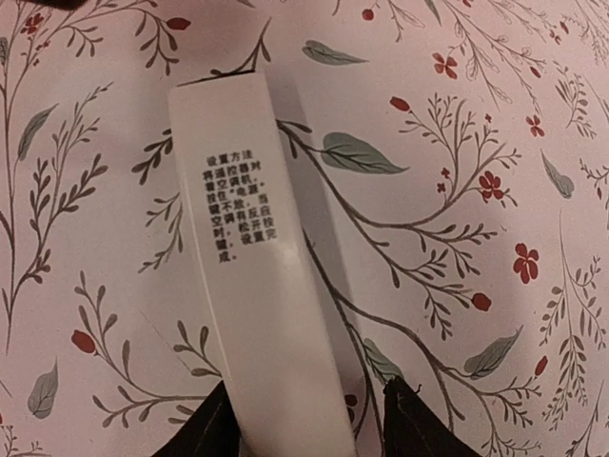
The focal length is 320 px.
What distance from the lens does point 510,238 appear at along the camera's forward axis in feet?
0.377

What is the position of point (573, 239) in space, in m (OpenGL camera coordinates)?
(0.129, -0.006, -0.120)

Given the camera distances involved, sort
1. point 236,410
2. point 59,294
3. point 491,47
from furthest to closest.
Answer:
point 491,47, point 59,294, point 236,410

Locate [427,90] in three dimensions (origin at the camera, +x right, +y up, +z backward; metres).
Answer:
(0.051, 0.056, -0.121)

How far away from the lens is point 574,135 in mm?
130

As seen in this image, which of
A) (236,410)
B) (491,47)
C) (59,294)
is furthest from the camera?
(491,47)

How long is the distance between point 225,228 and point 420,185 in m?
0.073

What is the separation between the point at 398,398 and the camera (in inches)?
3.13

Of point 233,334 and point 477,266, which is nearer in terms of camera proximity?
point 233,334

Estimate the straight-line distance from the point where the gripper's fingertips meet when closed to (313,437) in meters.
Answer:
0.021

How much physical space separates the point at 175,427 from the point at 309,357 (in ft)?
0.199

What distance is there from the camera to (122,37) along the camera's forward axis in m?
0.111

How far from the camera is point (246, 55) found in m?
0.115

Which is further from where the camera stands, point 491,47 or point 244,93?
point 491,47

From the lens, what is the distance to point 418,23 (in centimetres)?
12.8

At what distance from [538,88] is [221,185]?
0.167 metres

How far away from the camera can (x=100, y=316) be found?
3.71 inches

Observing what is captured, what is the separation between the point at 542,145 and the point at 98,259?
196 mm

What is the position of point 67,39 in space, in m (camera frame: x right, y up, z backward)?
(-0.115, 0.090, -0.108)

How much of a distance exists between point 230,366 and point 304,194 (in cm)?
6.0

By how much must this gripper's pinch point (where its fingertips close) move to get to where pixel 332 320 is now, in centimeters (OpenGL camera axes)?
(0.7, 2.2, -1.0)

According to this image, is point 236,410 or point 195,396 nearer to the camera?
point 236,410

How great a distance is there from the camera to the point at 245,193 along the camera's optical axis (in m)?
0.079

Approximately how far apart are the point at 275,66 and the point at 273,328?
9.5 cm

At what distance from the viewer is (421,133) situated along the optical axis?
11.7cm

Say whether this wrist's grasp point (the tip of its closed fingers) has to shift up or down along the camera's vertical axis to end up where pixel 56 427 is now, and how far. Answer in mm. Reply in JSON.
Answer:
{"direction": "down", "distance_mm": 27}

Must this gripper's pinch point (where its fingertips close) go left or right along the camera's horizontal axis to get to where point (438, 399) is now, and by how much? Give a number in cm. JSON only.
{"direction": "right", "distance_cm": 4.8}
